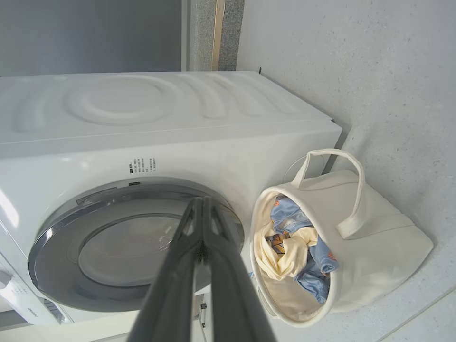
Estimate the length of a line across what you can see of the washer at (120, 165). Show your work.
Actual size ≈ 64.2 cm
Edges: (118, 74), (125, 311)
Size in the image = √((125 − 118)² + (311 − 74)²) = 237 px
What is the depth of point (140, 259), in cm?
63.8
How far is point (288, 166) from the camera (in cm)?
52.5
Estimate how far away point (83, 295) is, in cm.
59.8
